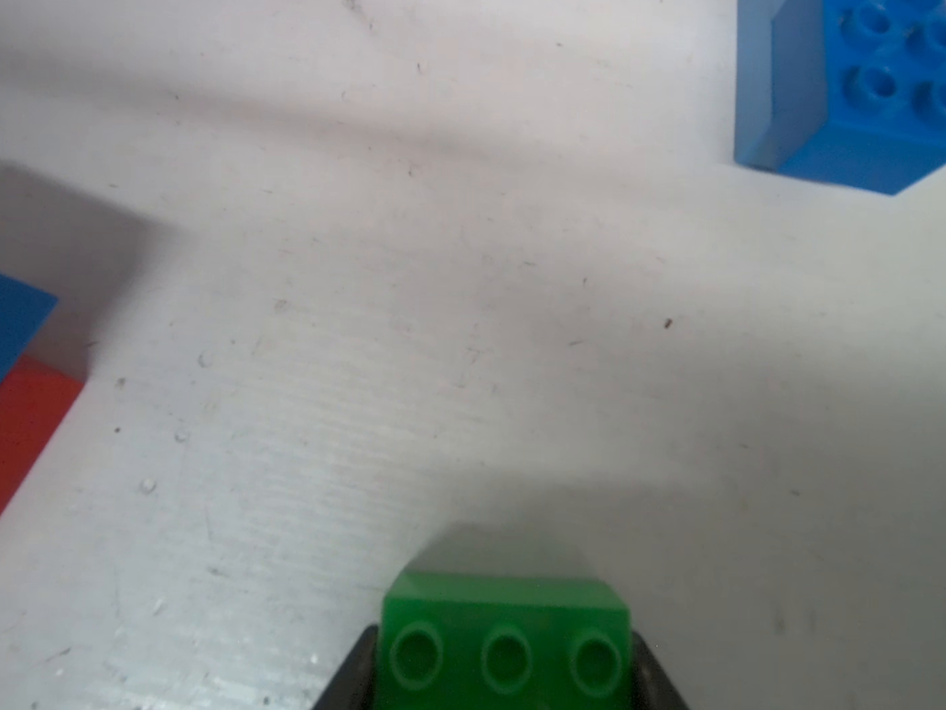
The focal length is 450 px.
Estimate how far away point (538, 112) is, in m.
0.115
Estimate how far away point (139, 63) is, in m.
0.111
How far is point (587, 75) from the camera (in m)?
0.117
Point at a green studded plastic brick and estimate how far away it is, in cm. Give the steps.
Pixel: (562, 667)
Edge pixels: (378, 644), (630, 644)
Span in pixels = 630 − 378 = 252 px
Real span ≈ 4.1 cm
Distance from the camera = focal length × real span / span in pixels = 450 × 4.1 / 252 = 7.3 cm
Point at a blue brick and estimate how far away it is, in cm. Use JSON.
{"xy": [871, 103], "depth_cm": 9.0}
